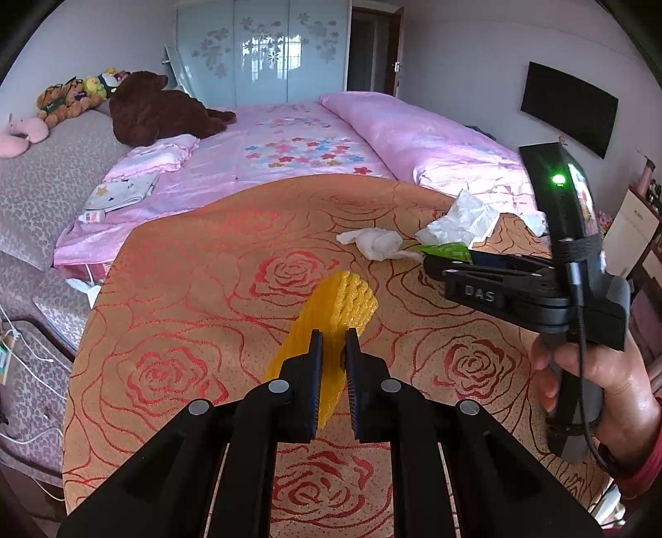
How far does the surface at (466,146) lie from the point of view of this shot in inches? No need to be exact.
27 inches
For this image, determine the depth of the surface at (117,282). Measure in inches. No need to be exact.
8 inches
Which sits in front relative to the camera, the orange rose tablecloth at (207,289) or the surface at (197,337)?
the surface at (197,337)
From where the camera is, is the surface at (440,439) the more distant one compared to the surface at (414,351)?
no
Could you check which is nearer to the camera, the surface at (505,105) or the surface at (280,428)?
the surface at (280,428)
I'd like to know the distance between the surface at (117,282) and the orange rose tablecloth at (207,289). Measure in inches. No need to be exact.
4 inches
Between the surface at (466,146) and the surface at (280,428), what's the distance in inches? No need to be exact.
36 inches
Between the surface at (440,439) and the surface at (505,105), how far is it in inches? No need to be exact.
108 inches
